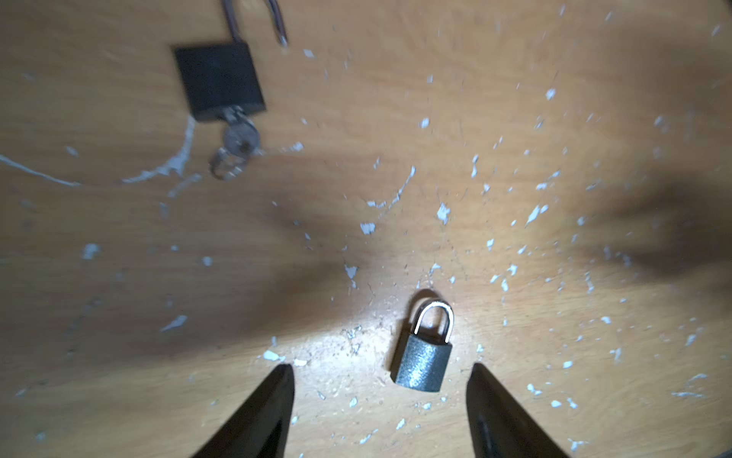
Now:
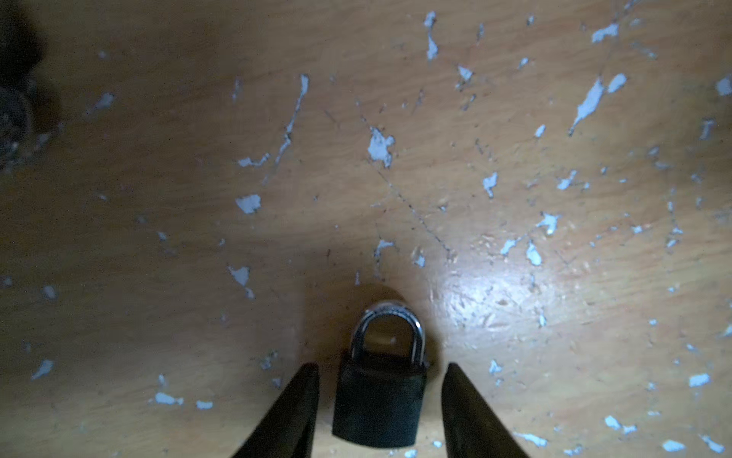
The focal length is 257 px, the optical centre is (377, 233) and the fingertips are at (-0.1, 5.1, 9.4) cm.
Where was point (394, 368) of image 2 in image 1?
[434, 341]
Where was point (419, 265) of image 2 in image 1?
[451, 281]
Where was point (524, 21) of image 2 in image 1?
[512, 171]
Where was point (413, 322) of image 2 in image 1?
[449, 313]
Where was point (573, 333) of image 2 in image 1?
[518, 332]
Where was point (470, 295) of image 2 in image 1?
[474, 303]
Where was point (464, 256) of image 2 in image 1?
[473, 280]
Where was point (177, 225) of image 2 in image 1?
[319, 232]
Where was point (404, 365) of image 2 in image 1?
[440, 340]
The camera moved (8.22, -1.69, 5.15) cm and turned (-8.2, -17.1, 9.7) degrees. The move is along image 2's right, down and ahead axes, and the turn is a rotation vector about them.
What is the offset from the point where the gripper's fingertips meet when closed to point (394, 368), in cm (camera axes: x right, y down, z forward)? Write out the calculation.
Match in image 1: (434, 341)
Lens distortion: small
Corrected for the turn = (434, 341) rotated by (8.2, 17.1, -9.7) degrees = (534, 292)
Parallax in x = 534 - 394 = 140 px
Pixels from centre = 534 - 377 = 157 px
Depth = (focal length * move right - pixels from centre * move ahead) / parallax = (257 * 8.22 - 157 * 5.15) / 140 = (2112.54 - 808.55) / 140 = 1303.99 / 140 = 9.3 cm
Right of the camera: about 0.6 cm
Down from the camera: about 4.5 cm
From the fingertips = (right, down, depth) - fingertips = (0.6, 4.5, 9.3) - (-0.1, 5.1, 9.4) = (0.7, -0.6, -0.1) cm
If I closed now, would that point be between the fingertips? yes
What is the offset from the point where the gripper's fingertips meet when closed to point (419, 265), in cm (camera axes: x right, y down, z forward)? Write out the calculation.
Match in image 1: (451, 281)
Lens distortion: small
Corrected for the turn = (451, 281) rotated by (8.2, 17.1, -9.7) degrees = (548, 226)
Parallax in x = 548 - 419 = 129 px
Pixels from centre = 548 - 377 = 171 px
Depth = (focal length * move right - pixels from centre * move ahead) / parallax = (257 * 8.22 - 171 * 5.15) / 129 = (2112.54 - 880.65) / 129 = 1231.89 / 129 = 9.5 cm
Right of the camera = (x - centre x) * depth / focal length = (419 - 377) * 9.5 / 257 = 1.6 cm
Down from the camera = (y - centre y) * depth / focal length = (265 - 233) * 9.5 / 257 = 1.2 cm
From the fingertips = (right, down, depth) - fingertips = (1.6, 1.2, 9.5) - (-0.1, 5.1, 9.4) = (1.7, -3.9, 0.1) cm
If I closed now, would that point be between the fingertips? no
